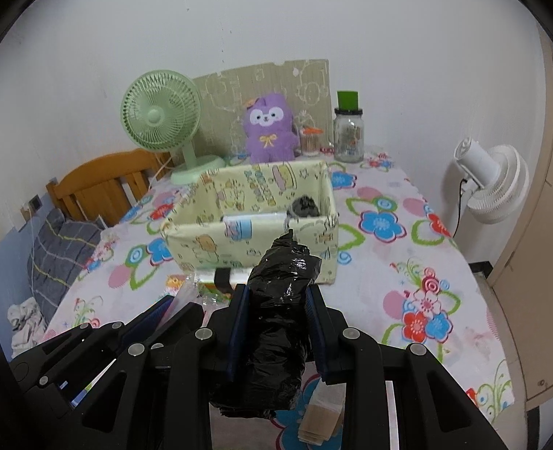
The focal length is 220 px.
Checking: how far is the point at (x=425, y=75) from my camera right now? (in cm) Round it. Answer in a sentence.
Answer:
The z-distance from the camera to the point at (x=425, y=75) is 47 cm.
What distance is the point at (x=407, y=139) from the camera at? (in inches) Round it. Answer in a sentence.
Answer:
From where the picture was taken, the point at (x=407, y=139) is about 24 in away.
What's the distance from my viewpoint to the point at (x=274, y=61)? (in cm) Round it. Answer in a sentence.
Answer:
From the viewpoint of this photo, the point at (x=274, y=61) is 52 cm away.
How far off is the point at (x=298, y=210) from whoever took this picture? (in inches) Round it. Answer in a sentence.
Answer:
The range from the camera to the point at (x=298, y=210) is 11 in.
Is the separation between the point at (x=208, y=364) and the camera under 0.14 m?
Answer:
yes
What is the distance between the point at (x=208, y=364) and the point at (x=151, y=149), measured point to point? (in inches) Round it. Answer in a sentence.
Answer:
Measured in 3D, the distance from the point at (x=208, y=364) to the point at (x=151, y=149) is 23 in.
